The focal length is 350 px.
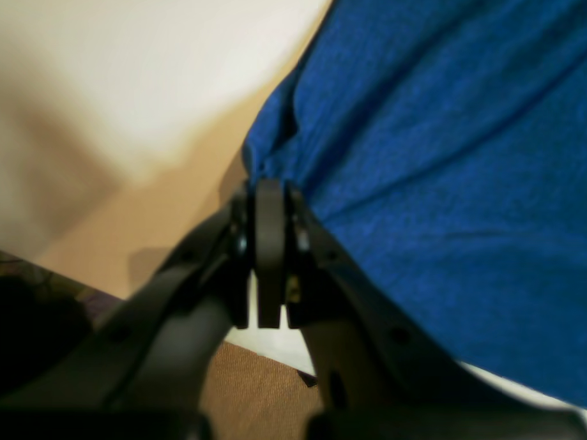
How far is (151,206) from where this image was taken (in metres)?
0.176

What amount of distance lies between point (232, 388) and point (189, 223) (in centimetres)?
93.0

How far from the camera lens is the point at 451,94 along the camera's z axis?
0.503 feet

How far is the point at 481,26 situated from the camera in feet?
0.497

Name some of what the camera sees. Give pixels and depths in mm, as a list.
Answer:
- table (71, 71): 181 mm
- t-shirt (486, 180): 157 mm

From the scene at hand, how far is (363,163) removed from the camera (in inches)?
5.99

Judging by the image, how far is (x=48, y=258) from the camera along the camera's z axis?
0.186 m

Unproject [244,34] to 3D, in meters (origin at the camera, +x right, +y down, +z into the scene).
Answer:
(-0.024, -0.090, 0.167)

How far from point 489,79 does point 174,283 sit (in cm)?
15.3

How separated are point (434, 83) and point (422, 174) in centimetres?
3.8

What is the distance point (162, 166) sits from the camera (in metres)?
0.175

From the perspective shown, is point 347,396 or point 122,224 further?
point 122,224

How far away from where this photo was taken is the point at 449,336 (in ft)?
0.528

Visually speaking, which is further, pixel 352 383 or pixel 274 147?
pixel 274 147

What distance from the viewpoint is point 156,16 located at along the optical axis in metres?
0.174

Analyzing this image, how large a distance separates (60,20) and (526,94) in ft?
0.770

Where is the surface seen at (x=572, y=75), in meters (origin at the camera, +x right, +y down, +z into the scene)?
(0.115, -0.060, 0.152)
